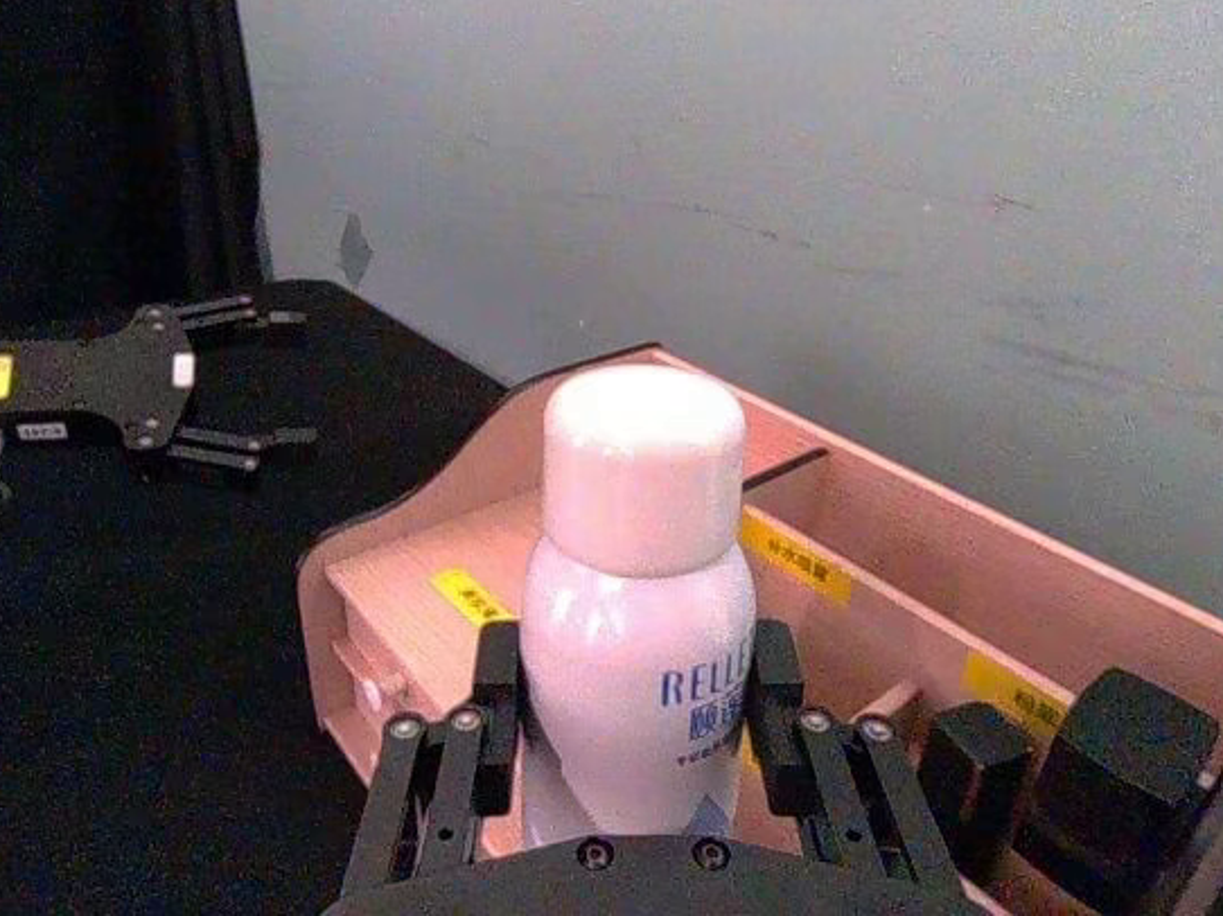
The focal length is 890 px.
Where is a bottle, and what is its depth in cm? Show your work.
Location: (635, 644)
Edge pixels: (524, 606), (754, 606)
Span in pixels = 754 - 524 = 230 px
Actual span ≈ 3.7 cm
Distance = focal length × actual span / span in pixels = 890 × 3.7 / 230 = 14.3 cm
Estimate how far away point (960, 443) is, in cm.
42.3
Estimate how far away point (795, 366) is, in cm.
48.8
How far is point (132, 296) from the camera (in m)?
0.961
